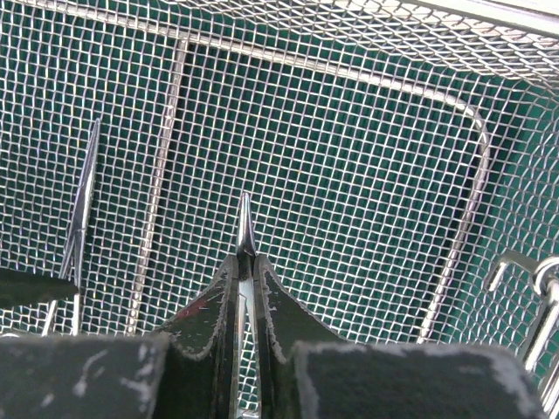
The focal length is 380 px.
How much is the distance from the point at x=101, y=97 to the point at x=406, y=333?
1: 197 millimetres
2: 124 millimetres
1
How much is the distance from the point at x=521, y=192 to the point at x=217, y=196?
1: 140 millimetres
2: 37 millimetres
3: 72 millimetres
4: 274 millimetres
1
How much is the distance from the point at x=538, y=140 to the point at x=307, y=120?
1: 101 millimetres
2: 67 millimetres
1
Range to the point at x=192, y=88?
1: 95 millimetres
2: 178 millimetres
2
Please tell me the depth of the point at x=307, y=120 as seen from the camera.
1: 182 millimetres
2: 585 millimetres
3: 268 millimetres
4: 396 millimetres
1
